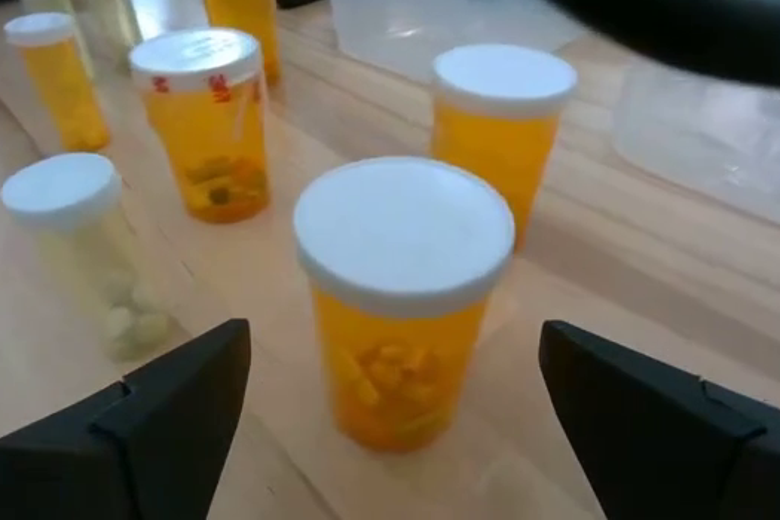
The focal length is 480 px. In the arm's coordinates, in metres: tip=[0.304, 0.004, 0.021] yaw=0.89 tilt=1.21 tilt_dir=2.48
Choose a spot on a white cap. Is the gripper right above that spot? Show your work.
White cap: pixel (404, 223)
Where the gripper would land: (403, 337)
Offset right in the image ≈ 0.000 m
Offset up in the image ≈ 0.006 m
Image right, in the arm's axes = (cos(yaw), sin(yaw)) = (cos(0.89), sin(0.89)) = (0.629, 0.777)
Image up, in the arm's axes = (-sin(yaw), cos(yaw)) = (-0.777, 0.629)
Move = offset right · image right + offset up · image up = 0.000 · (0.629, 0.777) + 0.006 · (-0.777, 0.629) = (-0.005, 0.004) m
Target = tip + move = (0.304, 0.004) + (-0.005, 0.004) = (0.299, 0.008) m
Length of the move = √((-0.005)² + 0.004²) = 0.006 m
Lined up (within 0.02 m)? 0.006 < 0.02, so yes
